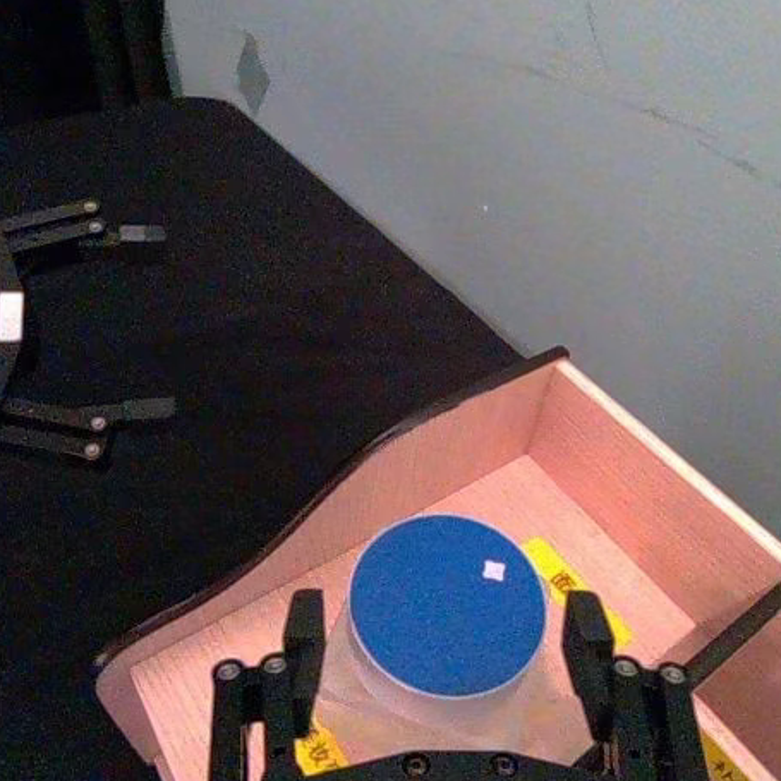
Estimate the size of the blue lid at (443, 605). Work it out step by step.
Physical size ≈ 5.0 cm
Edge pixels: (351, 605), (543, 605)
Size in pixels = 543 − 351 = 192 px
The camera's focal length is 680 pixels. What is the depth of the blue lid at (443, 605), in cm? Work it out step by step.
Distance from the camera = focal length × physical size / size in pixels = 680 × 5.0 / 192 = 17.7 cm
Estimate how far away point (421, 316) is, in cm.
48.3
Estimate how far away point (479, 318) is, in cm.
48.8
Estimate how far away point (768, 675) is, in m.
0.222
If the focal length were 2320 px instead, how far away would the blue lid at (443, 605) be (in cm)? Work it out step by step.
Distance from the camera = focal length × physical size / size in pixels = 2320 × 5.0 / 192 = 60.4 cm
